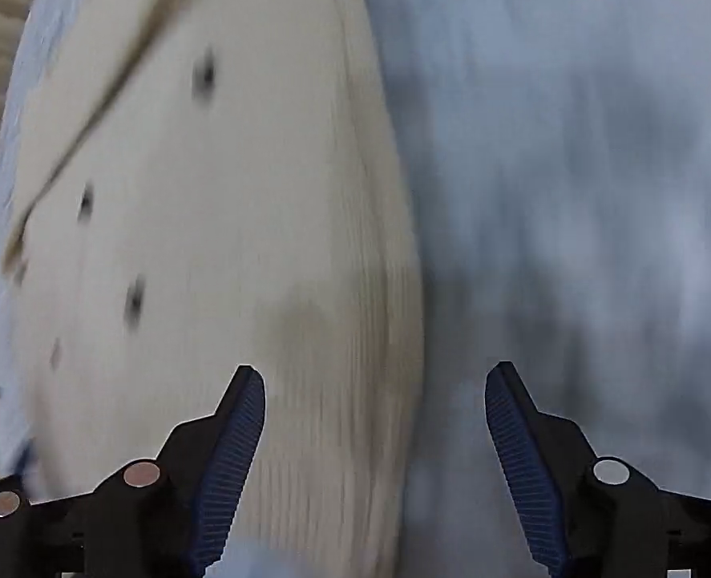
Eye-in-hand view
> What is the distance between the camera and the spot at pixel x=114, y=422?
[A] 29.7 centimeters
[B] 43.5 centimeters
[C] 20.3 centimeters
[D] 63.6 centimeters
A
> From the camera, how far is the spot at pixel x=160, y=414?
[A] 76.0 centimeters
[B] 52.9 centimeters
[C] 25.7 centimeters
[D] 36.9 centimeters
C
> I want the depth gap: how far behind the spot at pixel x=616, y=443 is the spot at pixel x=521, y=99?
[A] 3.9 centimeters
[B] 2.4 centimeters
B
> So how far away from us is the spot at pixel x=340, y=162 in this picture?
[A] 10.4 centimeters
[B] 18.4 centimeters
B
> Between the spot at pixel x=274, y=475 and the spot at pixel x=357, y=470, which is further from where the shot was taken?
[A] the spot at pixel x=357, y=470
[B] the spot at pixel x=274, y=475
B
